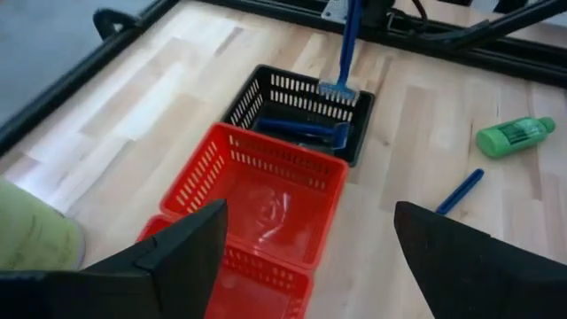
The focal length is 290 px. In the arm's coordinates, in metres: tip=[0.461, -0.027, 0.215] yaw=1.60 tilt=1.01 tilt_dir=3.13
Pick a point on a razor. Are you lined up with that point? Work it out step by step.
Razor: at (301, 130)
Going straight down, the gripper lands at: (284, 311)
Offset right in the picture: about 0.020 m
Offset up in the picture: about 0.202 m
Picture right, in the arm's axes = (cos(yaw), sin(yaw)) = (cos(1.60), sin(1.60)) = (-0.029, 1.000)
Picture up, in the arm's axes = (-sin(yaw), cos(yaw)) = (-1.000, -0.029)
Move = offset right * picture right + offset up * picture up = 0.020 * (-0.029, 1.000) + 0.202 * (-1.000, -0.029) = (-0.203, 0.014) m
Target = tip + move = (0.461, -0.027) + (-0.203, 0.014) = (0.258, -0.013) m
Length of the move = sqrt((-0.203)^2 + 0.014^2) = 0.203 m
Lined up (within 0.02 m)? 0.203 >= 0.02, so no
